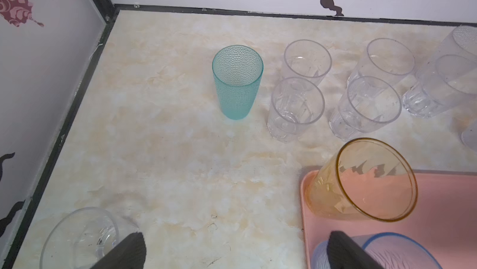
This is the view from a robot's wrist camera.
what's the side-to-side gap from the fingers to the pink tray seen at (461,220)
Roughly 37.3 cm right.

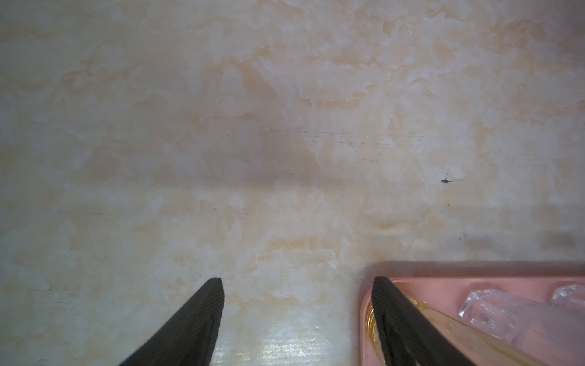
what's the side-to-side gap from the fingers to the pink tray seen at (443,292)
Roughly 15.2 cm right.

